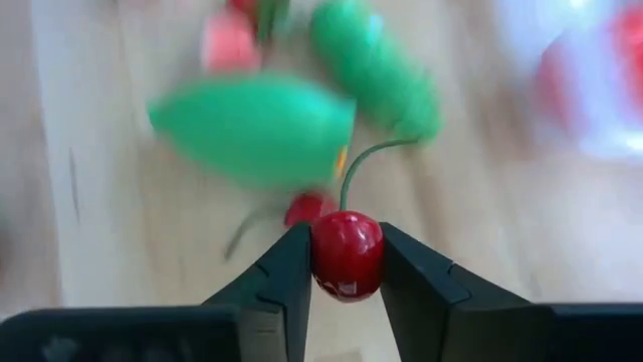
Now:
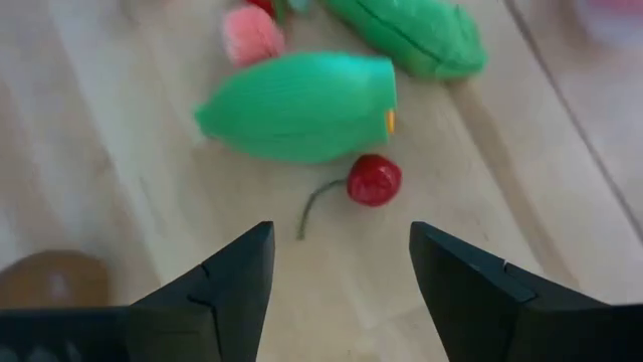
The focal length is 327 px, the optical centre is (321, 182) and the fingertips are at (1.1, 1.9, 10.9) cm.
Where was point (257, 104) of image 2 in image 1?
[213, 116]
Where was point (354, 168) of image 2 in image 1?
[296, 201]
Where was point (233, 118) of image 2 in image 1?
[187, 123]
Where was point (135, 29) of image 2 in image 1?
[115, 18]
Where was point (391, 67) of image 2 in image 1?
[354, 107]
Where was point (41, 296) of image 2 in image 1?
out of view
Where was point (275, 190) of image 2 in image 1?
[212, 204]
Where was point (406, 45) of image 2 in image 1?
[372, 92]
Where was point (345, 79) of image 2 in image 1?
[306, 111]
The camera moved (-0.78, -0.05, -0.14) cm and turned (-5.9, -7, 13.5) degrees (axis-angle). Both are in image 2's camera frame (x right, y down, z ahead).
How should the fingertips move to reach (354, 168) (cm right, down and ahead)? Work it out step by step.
In image 1: (296, 201)
Lens distortion: small
With the camera's turn undone = (296, 201) rotated by (5.9, 7, -13.5) degrees = (337, 168)
Parallax in x = 337 - 354 = -17 px
Pixels from centre = 337 - 321 = 16 px
Depth = (focal length * move right - pixels from centre * move ahead) / parallax = (327 * (-0.78) - 16 * (-0.14)) / (-17) = (-255.06 - (-2.24)) / (-17) = -252.82 / (-17) = 14.9 cm
Right of the camera = (x - centre x) * depth / focal length = (354 - 321) * 14.9 / 327 = 1.5 cm
Down from the camera = (y - centre y) * depth / focal length = (168 - 182) * 14.9 / 327 = -0.6 cm
From the fingertips = (right, down, depth) - fingertips = (1.5, -0.6, 14.9) - (1.1, 1.9, 10.9) = (0.4, -2.5, 4.0) cm
Between the fingers? no
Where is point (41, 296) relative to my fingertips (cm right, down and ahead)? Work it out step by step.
In image 1: out of view, so can't triangulate
Depth by eye ≈ 15.8 cm
Right of the camera ≈ -13.7 cm
Down from the camera ≈ 5.6 cm
From the fingertips = (right, down, depth) - fingertips = (-13.7, 5.6, 15.8) - (1.1, 1.9, 10.9) = (-14.8, 3.7, 4.9) cm
Between the fingers? no
